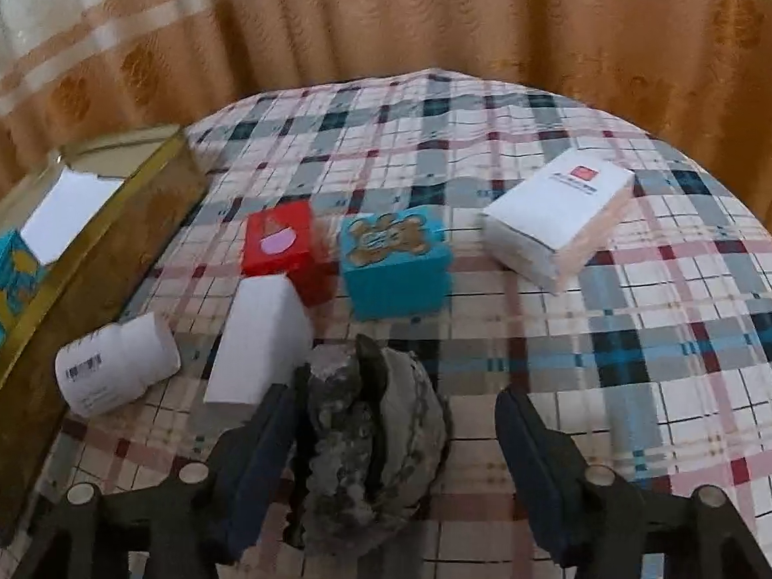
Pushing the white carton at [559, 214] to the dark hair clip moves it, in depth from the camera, closer
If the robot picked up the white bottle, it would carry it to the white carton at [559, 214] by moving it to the right in the frame.
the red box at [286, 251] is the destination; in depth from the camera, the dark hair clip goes farther
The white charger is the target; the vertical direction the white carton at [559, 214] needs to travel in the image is down.
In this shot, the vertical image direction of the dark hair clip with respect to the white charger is down.
